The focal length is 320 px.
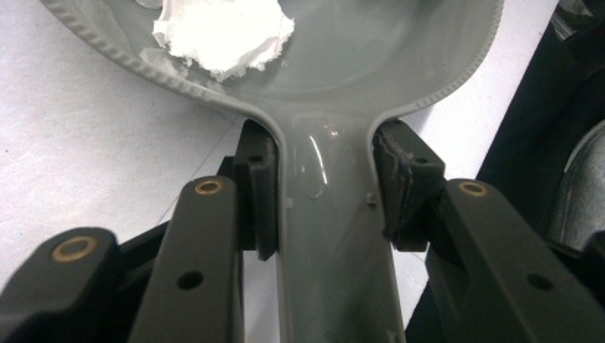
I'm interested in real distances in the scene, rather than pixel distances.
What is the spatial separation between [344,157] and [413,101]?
0.036 meters

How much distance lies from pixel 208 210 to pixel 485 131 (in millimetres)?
146

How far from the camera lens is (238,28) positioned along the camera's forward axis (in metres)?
0.113

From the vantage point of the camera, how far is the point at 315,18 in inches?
5.14

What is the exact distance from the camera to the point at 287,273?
0.294ft

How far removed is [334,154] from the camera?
10.3cm

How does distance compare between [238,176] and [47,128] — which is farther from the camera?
[47,128]

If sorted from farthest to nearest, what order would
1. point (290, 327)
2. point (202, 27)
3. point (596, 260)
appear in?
point (202, 27), point (290, 327), point (596, 260)

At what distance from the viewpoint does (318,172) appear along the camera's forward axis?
10.1 cm

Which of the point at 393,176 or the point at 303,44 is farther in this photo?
the point at 303,44

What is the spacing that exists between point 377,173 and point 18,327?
3.42 inches

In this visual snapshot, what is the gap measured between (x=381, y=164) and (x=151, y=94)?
85 mm

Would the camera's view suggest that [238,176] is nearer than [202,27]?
Yes

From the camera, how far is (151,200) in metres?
0.111

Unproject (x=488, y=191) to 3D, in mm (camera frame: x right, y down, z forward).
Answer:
(47, 5, 80)

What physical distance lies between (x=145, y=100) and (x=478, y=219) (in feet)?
0.365

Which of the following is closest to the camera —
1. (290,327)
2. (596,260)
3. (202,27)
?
(596,260)

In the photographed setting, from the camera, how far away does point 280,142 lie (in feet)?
0.321

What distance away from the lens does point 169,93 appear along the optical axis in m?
0.117

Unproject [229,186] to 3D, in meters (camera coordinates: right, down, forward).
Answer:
(-0.018, 0.004, 0.080)

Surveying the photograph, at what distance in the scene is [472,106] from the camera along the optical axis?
0.519 feet

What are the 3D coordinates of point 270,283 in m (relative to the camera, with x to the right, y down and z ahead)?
(-0.012, 0.042, 0.118)

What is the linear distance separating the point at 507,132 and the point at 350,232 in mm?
264
